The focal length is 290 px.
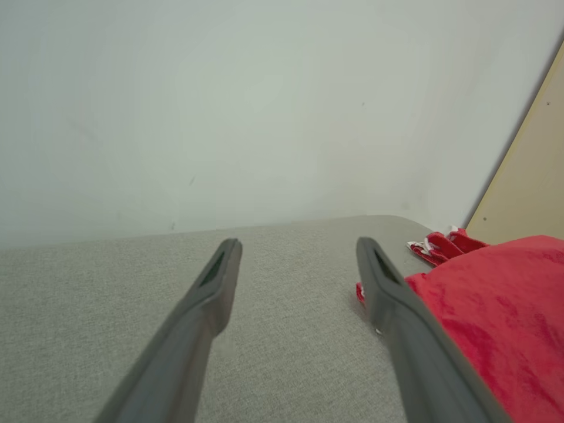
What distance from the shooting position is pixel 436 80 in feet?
2.609

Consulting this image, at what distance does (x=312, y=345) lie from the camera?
0.745ft

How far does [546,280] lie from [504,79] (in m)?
1.046

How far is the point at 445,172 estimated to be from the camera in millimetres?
1019

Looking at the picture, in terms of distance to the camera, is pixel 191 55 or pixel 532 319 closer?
pixel 532 319

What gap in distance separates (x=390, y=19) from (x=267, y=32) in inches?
12.41

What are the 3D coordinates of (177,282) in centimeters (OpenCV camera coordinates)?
(-9.7, 6.7, 26.8)

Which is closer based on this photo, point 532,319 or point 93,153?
point 532,319

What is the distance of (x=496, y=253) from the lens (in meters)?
0.272

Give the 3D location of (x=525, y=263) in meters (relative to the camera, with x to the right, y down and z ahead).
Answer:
(0.227, 0.048, 0.250)

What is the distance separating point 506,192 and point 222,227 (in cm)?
107.2

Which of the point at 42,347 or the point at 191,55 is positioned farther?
the point at 191,55

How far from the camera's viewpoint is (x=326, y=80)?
0.620 m

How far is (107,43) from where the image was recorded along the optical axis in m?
0.410

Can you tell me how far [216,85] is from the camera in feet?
1.674

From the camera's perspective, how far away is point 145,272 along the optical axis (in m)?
0.275

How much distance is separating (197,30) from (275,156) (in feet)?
0.869
